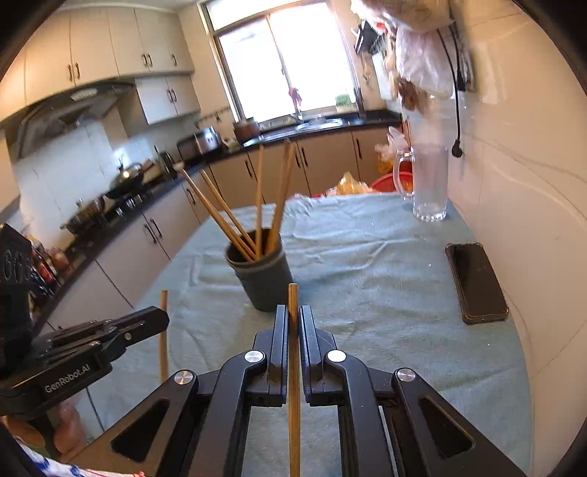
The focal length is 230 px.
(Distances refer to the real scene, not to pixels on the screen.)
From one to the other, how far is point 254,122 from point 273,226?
177.4 centimetres

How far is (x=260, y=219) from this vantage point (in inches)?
12.43

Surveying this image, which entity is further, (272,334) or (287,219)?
(287,219)

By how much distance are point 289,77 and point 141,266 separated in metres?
1.884

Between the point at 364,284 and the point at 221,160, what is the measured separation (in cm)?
156.0

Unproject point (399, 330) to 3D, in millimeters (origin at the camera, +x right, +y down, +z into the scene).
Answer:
(140, 98, 250)

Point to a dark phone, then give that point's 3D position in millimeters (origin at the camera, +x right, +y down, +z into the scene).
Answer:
(475, 282), at (278, 43, 250)

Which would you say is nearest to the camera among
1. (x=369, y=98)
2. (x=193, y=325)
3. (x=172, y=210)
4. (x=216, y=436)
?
(x=216, y=436)

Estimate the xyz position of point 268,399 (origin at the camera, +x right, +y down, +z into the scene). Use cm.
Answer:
(-0.7, 4.9, 6.4)

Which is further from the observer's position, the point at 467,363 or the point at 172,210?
the point at 172,210

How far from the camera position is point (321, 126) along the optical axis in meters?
1.361

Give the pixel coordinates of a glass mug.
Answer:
(429,183)

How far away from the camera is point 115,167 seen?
1.247m

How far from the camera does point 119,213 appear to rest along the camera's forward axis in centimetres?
100.0

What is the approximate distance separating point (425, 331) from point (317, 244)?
262 millimetres

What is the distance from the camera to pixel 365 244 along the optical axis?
15.67 inches

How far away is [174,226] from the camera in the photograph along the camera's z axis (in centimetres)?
126.8

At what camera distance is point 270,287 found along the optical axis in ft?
1.002

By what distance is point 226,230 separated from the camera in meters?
0.311
